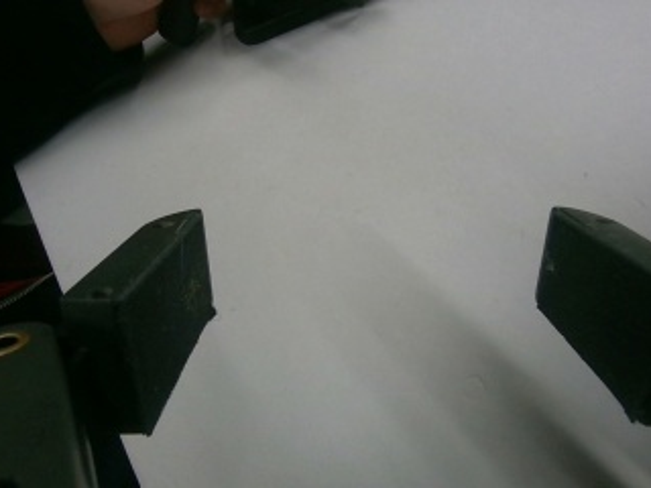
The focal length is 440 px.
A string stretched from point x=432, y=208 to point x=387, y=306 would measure 4.4 centimeters.
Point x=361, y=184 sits 19.1 centimeters from the camera.
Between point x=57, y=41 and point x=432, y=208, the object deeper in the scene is point x=57, y=41.
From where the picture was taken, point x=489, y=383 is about 12.9 centimeters away.
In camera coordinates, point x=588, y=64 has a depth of 18.8 centimeters.
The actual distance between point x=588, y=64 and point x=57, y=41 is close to 29.9 centimeters.
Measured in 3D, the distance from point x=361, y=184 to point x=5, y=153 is 25.3 centimeters.
